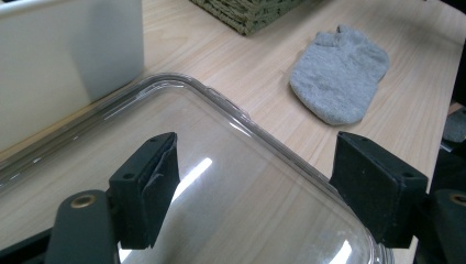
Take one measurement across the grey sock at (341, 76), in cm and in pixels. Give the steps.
True size ~ 7.5 cm
Edge pixels: (305, 52), (372, 96)
Apparent size = sqrt((372 - 305)**2 + (96 - 52)**2) = 80 px
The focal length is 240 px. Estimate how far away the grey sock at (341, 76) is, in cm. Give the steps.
Depth = focal length * true size / apparent size = 240 * 7.5 / 80 = 22.5 cm
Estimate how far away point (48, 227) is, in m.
0.118
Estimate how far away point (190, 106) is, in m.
0.176
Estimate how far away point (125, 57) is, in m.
0.155
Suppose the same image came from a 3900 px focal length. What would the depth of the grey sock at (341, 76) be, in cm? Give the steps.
Depth = focal length * true size / apparent size = 3900 * 7.5 / 80 = 365.6 cm
